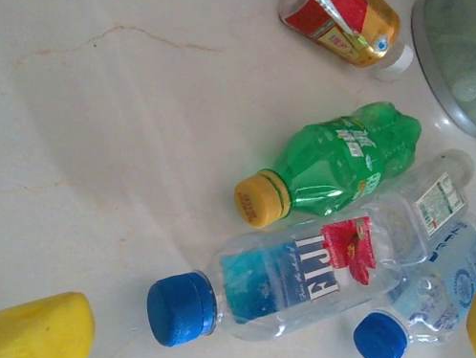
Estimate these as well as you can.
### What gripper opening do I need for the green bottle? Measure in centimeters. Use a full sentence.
The green bottle has a width of 6 cm.

